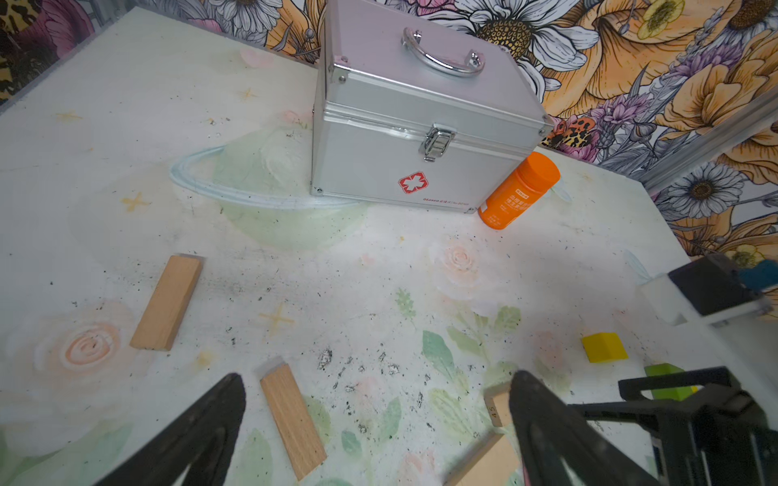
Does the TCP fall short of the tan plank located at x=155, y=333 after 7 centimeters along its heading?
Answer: yes
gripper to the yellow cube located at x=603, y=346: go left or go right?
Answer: right
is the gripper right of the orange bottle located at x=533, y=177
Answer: no
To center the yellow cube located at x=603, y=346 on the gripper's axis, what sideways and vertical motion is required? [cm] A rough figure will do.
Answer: right: 29, down: 19
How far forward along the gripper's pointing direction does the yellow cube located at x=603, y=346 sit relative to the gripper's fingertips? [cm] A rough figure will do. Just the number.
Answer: 18
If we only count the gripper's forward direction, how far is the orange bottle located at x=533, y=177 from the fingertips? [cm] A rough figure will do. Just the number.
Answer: 28
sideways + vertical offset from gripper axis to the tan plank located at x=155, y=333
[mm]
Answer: left: 180, down: 79
